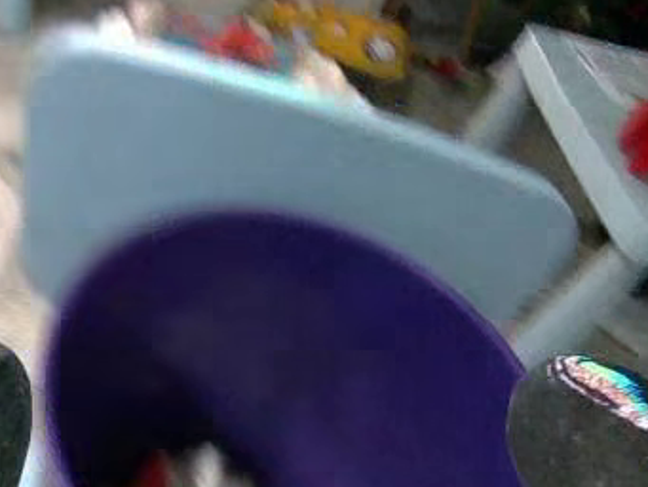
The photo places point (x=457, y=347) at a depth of forty-nine centimetres.
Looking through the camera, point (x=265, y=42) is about one hundred forty-eight centimetres away.
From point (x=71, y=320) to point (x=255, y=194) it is eighteen centimetres.
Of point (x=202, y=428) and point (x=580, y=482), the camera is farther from point (x=202, y=428).
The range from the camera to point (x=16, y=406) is nine centimetres.
